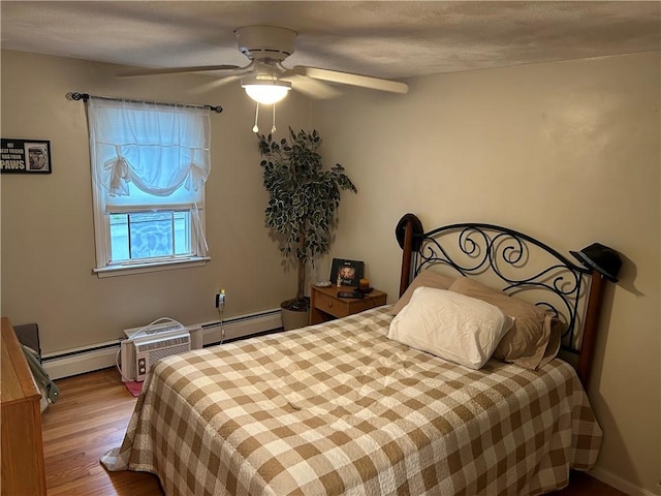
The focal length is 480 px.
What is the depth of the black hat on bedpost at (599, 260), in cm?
243.8
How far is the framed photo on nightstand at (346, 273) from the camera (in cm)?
398.0
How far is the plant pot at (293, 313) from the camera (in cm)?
428.9
